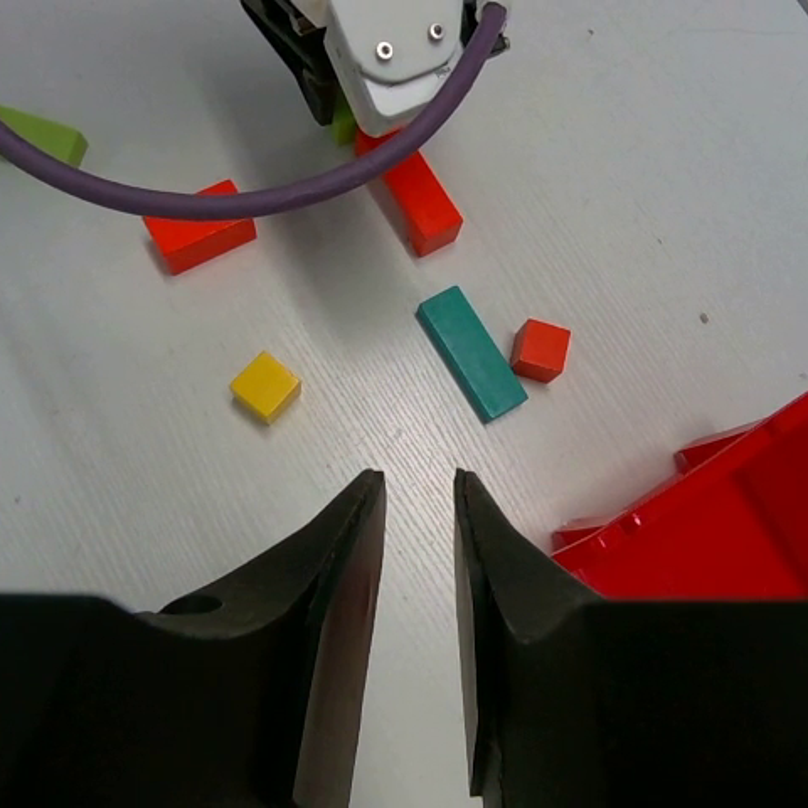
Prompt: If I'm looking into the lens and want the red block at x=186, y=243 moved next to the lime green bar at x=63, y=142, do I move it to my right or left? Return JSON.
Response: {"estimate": "right"}

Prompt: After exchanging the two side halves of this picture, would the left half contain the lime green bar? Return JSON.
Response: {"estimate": "no"}

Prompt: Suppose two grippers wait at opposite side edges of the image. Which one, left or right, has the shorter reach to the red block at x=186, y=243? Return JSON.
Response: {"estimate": "left"}

